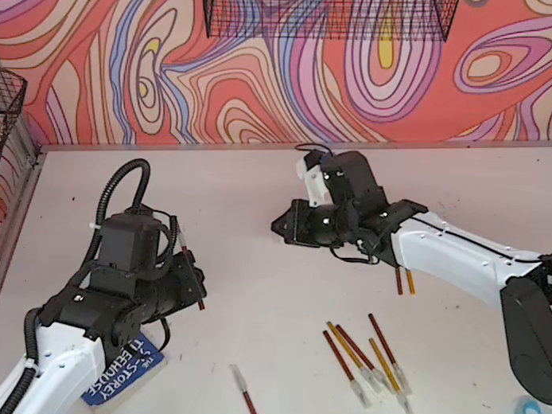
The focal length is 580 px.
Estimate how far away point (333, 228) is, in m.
0.832
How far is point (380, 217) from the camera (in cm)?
73.8
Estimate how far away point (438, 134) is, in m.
1.257
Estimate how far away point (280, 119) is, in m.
1.217
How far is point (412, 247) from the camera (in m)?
0.681
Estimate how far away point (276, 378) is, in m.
0.906
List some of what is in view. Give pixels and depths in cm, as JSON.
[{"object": "red knife", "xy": [402, 377], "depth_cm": 90.6}, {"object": "yellow knife centre group", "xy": [329, 325], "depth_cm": 96.7}]
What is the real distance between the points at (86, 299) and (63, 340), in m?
0.056
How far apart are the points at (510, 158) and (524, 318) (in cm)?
76.2
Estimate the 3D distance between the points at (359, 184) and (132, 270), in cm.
31.0
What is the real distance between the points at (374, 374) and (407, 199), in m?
0.317
